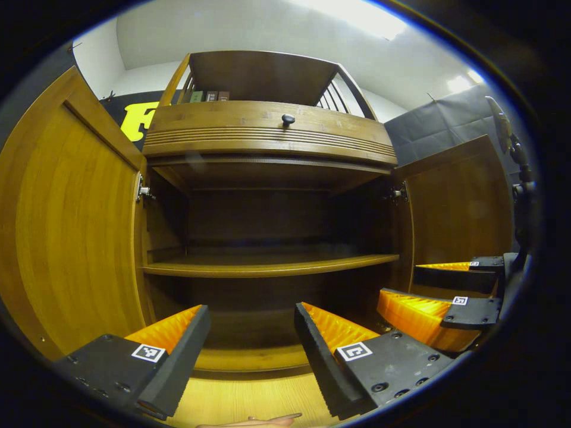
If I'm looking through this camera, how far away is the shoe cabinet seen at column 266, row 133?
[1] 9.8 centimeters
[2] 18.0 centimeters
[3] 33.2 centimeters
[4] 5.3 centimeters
[3]
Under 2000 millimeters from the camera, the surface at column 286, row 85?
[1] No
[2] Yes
[2]
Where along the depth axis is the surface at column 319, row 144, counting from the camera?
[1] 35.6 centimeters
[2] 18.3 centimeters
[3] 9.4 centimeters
[1]
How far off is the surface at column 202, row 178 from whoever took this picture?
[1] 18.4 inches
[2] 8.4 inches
[1]
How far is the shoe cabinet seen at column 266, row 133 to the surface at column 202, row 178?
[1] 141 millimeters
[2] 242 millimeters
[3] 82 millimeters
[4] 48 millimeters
[2]
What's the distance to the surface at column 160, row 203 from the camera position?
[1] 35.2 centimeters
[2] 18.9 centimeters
[1]
